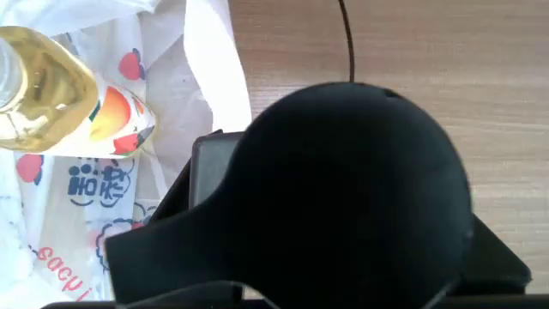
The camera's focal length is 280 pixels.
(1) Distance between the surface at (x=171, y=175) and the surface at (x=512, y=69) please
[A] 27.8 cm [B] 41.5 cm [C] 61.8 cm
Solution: B
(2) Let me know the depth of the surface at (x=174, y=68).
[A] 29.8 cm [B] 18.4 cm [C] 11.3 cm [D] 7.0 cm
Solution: A
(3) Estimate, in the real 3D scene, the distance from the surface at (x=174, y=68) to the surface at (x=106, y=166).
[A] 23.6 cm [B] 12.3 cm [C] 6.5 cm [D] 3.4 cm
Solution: B
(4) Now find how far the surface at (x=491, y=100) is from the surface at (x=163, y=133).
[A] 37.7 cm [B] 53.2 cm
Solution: A
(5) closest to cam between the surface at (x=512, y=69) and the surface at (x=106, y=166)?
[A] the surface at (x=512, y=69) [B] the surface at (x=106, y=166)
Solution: B
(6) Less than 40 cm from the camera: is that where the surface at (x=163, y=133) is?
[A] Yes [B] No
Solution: A
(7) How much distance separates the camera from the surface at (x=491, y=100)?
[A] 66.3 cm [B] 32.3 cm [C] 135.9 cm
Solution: B
